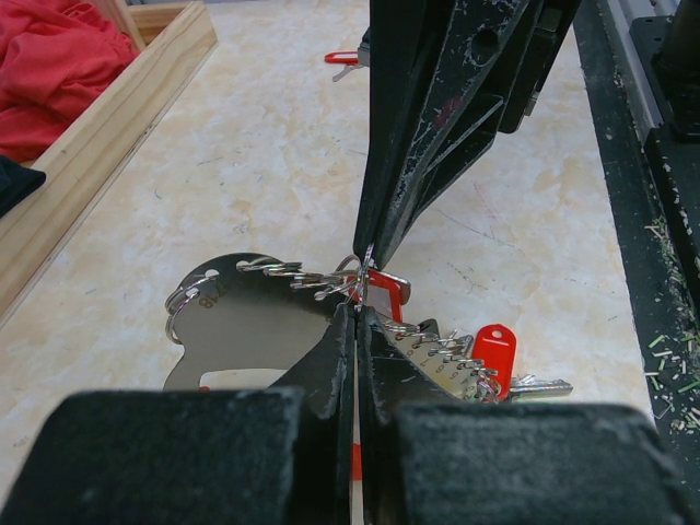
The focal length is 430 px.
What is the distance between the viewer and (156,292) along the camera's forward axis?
0.985ft

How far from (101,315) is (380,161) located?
0.250 meters

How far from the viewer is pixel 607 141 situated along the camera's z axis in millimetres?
361

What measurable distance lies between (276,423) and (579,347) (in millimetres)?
244

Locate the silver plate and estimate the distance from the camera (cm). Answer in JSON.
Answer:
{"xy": [257, 328], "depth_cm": 14.7}

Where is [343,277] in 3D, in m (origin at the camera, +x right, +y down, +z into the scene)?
(-0.004, 0.005, 0.149)

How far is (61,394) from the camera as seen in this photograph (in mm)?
261

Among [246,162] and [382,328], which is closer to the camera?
[382,328]

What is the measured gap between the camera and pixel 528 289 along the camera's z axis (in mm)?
263

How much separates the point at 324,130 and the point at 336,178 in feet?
0.235

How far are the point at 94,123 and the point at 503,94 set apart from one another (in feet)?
1.168

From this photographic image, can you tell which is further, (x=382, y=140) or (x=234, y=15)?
(x=234, y=15)

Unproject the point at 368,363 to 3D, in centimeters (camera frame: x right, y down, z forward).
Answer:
(0.3, 2.2, 9.4)

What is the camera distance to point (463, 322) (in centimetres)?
25.5

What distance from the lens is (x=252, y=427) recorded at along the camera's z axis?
0.033 m

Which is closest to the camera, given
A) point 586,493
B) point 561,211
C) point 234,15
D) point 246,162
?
point 586,493

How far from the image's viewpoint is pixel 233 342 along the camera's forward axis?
14.8 cm

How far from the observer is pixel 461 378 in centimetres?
17.6
